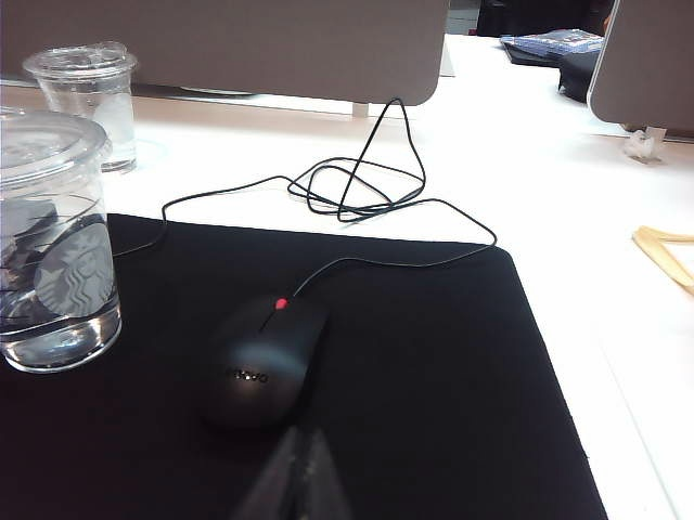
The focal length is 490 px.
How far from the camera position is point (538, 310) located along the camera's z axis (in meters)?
0.351

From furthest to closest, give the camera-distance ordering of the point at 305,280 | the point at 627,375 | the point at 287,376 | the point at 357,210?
the point at 357,210, the point at 305,280, the point at 627,375, the point at 287,376

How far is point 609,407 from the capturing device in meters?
0.281

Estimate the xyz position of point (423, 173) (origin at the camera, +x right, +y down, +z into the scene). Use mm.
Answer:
(77, -93, 544)

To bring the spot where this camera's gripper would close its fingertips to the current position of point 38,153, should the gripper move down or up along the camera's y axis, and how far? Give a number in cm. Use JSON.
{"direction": "up", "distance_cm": 8.5}

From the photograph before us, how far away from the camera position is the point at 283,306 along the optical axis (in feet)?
0.984

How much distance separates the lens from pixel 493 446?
9.91 inches

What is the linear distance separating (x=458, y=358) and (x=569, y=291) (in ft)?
0.415

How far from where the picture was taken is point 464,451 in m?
0.248

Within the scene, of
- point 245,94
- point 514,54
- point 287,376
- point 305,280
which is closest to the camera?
point 287,376

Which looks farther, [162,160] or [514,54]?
[514,54]

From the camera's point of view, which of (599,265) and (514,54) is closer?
(599,265)

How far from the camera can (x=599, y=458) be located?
0.253 meters

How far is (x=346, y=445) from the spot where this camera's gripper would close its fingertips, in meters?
0.162

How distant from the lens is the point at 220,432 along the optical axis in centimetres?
25.0

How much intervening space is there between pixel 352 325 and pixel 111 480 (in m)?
0.157

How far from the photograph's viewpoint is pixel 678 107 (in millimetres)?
638

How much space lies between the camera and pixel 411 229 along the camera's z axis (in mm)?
440

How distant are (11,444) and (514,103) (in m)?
0.779

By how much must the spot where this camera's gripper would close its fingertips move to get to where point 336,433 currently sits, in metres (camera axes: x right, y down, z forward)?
(0.000, 0.053, 0.157)

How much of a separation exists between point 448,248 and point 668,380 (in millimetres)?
176

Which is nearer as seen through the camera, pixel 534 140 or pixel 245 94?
pixel 534 140

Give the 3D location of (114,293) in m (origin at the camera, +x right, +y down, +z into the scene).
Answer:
(-0.139, 0.020, 0.288)

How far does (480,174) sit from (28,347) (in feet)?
1.468

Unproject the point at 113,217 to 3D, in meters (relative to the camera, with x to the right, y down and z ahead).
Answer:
(-0.203, -0.035, 0.419)

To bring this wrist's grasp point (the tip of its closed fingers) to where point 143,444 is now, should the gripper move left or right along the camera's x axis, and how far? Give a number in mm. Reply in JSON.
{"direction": "left", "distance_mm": 93}

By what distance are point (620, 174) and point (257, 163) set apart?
0.414 metres
